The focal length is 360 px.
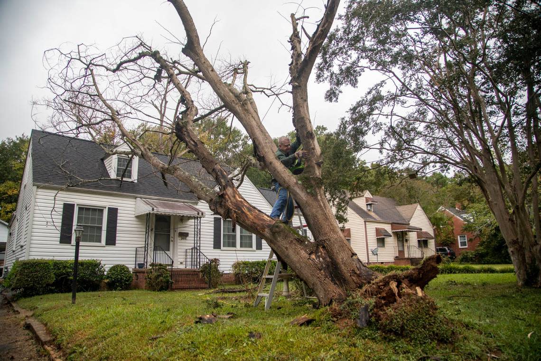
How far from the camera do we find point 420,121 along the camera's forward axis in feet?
34.9

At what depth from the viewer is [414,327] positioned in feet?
11.2

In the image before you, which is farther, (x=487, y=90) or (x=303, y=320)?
(x=487, y=90)

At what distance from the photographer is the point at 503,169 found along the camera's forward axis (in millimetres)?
9367

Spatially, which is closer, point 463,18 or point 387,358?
point 387,358

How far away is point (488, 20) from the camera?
28.8 ft

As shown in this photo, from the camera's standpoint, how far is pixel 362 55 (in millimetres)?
9820

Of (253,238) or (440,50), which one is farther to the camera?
(253,238)

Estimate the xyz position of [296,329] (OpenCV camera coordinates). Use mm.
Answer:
(285, 1613, 3900)

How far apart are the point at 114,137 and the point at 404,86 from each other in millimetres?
11069

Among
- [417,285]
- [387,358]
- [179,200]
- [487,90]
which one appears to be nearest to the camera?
[387,358]

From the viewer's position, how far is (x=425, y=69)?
9906mm

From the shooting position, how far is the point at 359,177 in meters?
10.9

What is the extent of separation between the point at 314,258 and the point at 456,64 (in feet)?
21.1

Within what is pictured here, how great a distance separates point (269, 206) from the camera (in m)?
18.4

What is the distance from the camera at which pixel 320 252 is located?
15.9 ft

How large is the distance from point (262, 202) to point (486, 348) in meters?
15.0

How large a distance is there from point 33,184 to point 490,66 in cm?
1384

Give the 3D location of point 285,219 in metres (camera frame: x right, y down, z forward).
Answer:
(0.25, 0.65, 6.00)

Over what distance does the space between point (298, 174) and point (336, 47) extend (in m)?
5.28

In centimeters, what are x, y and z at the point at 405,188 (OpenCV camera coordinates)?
(1465, 85, 3916)

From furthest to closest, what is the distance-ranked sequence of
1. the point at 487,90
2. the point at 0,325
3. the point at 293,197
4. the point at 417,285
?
the point at 487,90 > the point at 0,325 > the point at 293,197 > the point at 417,285

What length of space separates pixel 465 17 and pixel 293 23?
497 cm
